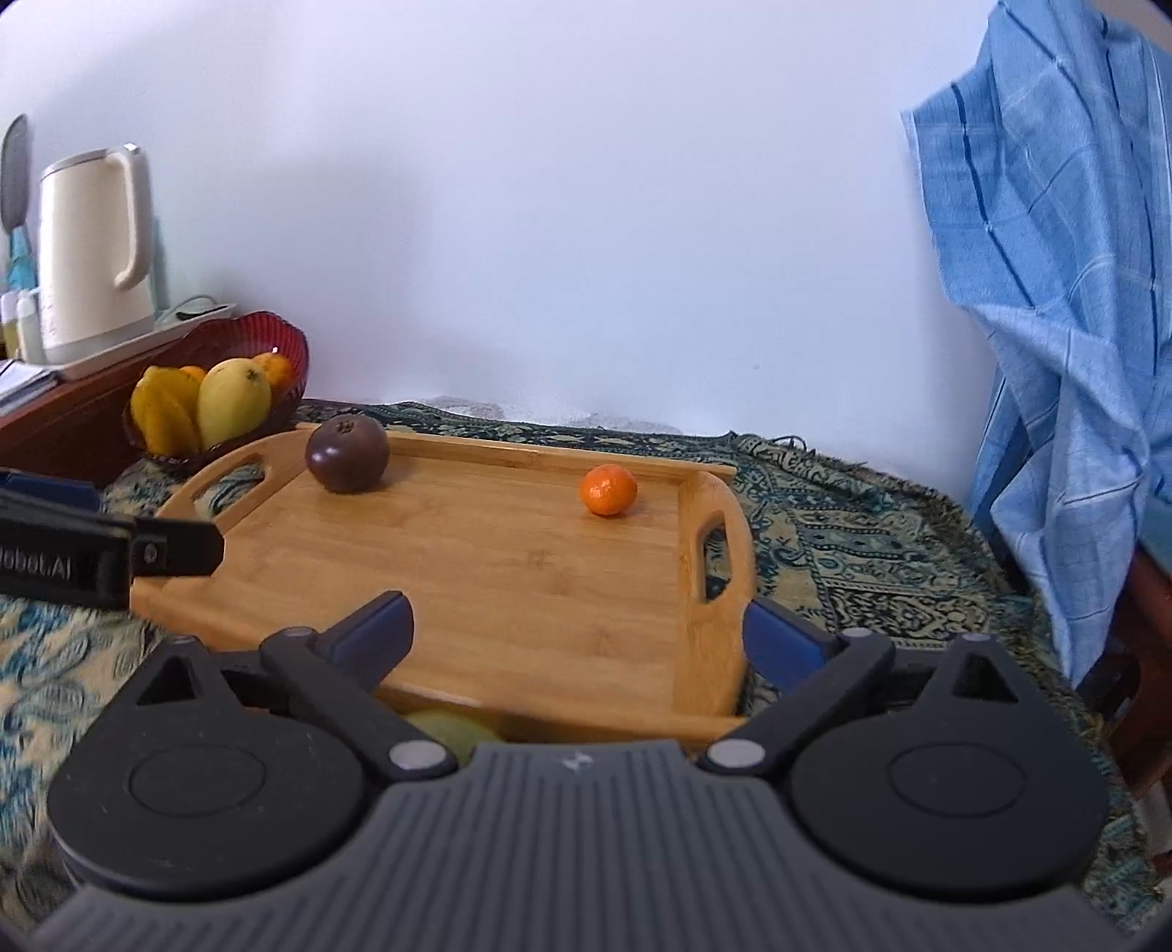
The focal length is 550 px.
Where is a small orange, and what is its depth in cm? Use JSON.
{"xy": [608, 491], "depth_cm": 35.4}
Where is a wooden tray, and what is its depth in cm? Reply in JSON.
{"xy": [563, 622], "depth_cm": 26.9}
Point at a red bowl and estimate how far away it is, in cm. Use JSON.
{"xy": [258, 332], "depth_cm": 52.5}
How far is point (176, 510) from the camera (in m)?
0.287
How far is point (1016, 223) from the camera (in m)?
0.386
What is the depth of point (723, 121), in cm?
47.3
